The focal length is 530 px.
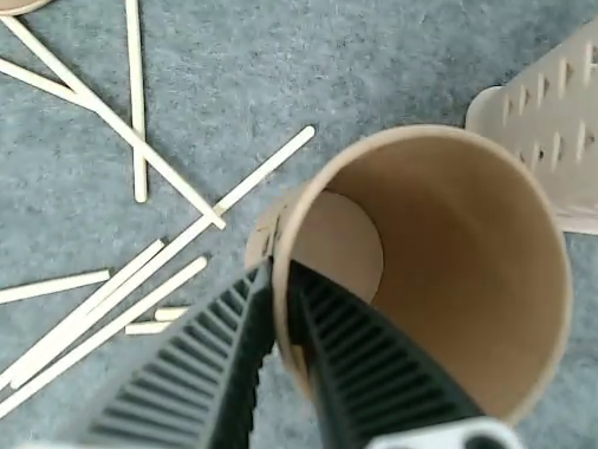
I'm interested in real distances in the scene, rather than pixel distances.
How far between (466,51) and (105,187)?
20.0 cm

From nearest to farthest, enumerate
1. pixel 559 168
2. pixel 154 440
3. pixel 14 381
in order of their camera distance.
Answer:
pixel 154 440 → pixel 559 168 → pixel 14 381

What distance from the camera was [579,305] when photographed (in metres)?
0.280

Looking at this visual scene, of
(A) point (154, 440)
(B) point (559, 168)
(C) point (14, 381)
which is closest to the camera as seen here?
(A) point (154, 440)

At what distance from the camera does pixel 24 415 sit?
27.1 cm

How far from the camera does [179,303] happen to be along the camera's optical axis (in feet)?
0.899

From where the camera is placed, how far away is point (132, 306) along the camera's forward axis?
0.896 feet

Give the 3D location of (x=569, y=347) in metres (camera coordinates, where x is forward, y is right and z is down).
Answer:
(0.279, 0.143, 0.066)

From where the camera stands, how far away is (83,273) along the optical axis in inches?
10.79

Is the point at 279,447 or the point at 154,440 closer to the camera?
the point at 154,440

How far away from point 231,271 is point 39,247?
0.095 metres

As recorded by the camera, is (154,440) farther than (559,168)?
No

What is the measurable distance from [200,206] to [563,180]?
0.551 feet

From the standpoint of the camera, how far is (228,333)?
106 mm

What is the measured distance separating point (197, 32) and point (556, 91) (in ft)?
0.576

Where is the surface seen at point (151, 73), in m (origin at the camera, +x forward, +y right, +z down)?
(0.275, -0.074, -0.077)

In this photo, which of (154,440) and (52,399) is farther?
(52,399)

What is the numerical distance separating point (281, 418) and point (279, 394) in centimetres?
1.2

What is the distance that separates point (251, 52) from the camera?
27.6cm

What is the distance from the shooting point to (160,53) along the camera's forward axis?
0.275 meters

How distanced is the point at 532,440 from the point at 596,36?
8.22 inches

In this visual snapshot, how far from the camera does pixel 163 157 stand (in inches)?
10.84

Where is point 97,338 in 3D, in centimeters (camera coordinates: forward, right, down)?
(27.1, -9.9, 5.6)
